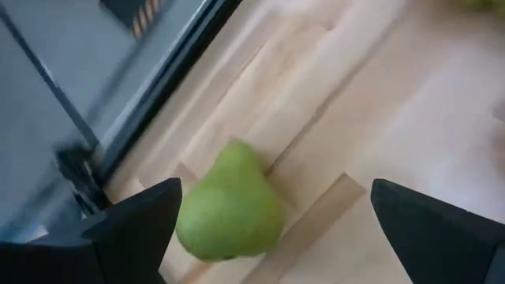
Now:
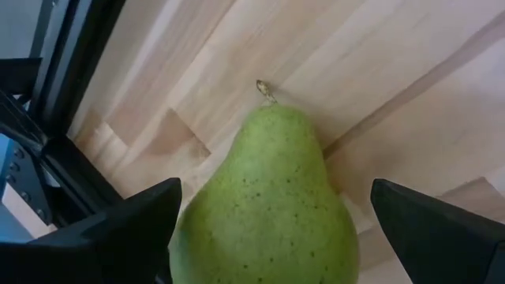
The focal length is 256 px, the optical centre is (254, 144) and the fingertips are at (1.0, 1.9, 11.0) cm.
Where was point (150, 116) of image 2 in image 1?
[167, 166]
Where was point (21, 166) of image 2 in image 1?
[66, 211]
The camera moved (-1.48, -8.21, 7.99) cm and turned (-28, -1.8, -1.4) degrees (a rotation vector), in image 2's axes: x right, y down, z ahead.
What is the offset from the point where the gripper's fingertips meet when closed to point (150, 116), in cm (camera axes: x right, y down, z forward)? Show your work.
In image 1: (167, 166)
Lens distortion: small
Corrected for the turn = (167, 166) rotated by (28, 1.8, 1.4) degrees = (170, 33)
Parallax in y = 33 - 116 = -83 px
Pixels from centre = 33 - 144 = -111 px
Depth = (focal length * move down - pixels from centre * move ahead) / parallax = (256 * (-8.21) - (-111) * 7.99) / (-83) = (-2101.76 - (-886.89)) / (-83) = -1214.87 / (-83) = 14.6 cm
Right of the camera = (x - centre x) * depth / focal length = (150 - 254) * 14.6 / 256 = -5.9 cm
Down from the camera = (y - centre y) * depth / focal length = (116 - 144) * 14.6 / 256 = -1.6 cm
Offset = (right, down, depth) - fingertips = (-5.9, -1.6, 14.6) - (1.0, 1.9, 11.0) = (-6.9, -3.5, 3.6) cm
Is that point where the fingertips would close? no
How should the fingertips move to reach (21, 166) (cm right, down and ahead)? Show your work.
In image 1: (66, 211)
Lens distortion: small
Corrected for the turn = (66, 211) rotated by (28, 1.8, 1.4) degrees = (78, 79)
Parallax in y = 79 - 166 = -87 px
Pixels from centre = 79 - 144 = -65 px
Depth = (focal length * move down - pixels from centre * move ahead) / parallax = (256 * (-8.21) - (-65) * 7.99) / (-87) = (-2101.76 - (-519.35)) / (-87) = -1582.41 / (-87) = 18.2 cm
Right of the camera ≈ -16.8 cm
Down from the camera ≈ 1.6 cm
Offset = (right, down, depth) - fingertips = (-16.8, 1.6, 18.2) - (1.0, 1.9, 11.0) = (-17.8, -0.3, 7.2) cm
Is that point where the fingertips would close? no
